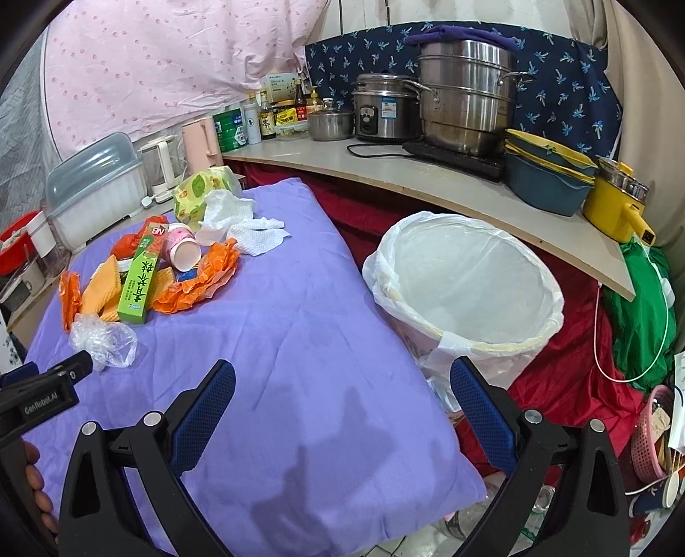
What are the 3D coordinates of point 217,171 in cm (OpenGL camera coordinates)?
(-24.8, 22.8, -44.0)

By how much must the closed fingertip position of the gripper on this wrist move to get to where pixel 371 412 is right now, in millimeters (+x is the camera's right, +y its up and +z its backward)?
(22, -70, -81)

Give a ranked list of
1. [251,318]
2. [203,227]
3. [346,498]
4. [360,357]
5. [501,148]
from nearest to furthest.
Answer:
[346,498]
[360,357]
[251,318]
[203,227]
[501,148]

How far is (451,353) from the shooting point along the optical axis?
223 mm

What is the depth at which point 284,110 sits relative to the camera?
1.000m

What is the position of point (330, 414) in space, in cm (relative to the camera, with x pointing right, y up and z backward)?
(-1.2, -10.8, -20.9)

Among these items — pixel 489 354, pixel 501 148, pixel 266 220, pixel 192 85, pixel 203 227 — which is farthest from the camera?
pixel 192 85

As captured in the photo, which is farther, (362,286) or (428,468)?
(362,286)

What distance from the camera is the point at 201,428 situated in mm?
74

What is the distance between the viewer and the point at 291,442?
0.617 feet

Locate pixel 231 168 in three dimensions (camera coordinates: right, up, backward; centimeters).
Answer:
(-46.1, 48.6, -93.4)

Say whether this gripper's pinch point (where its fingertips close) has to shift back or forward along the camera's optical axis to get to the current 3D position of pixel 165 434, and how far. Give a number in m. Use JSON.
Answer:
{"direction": "back", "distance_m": 0.070}

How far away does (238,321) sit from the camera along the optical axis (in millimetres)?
286

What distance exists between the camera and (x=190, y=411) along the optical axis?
7.0 centimetres

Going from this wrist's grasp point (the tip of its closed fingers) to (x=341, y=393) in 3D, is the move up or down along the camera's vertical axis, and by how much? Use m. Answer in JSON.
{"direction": "down", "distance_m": 0.057}

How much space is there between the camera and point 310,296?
1.043 ft

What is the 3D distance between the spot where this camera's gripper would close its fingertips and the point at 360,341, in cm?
14.1

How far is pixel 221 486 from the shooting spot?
152 mm

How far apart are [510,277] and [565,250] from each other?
11.4cm

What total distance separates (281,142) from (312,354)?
0.982 metres

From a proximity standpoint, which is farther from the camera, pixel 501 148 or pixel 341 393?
pixel 501 148

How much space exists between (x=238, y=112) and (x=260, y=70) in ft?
1.082

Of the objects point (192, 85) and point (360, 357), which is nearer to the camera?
point (360, 357)

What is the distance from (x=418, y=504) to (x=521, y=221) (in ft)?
1.465

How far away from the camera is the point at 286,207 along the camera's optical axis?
51.0 cm

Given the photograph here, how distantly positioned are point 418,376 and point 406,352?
0.098ft

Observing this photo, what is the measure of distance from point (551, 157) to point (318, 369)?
53.2 centimetres
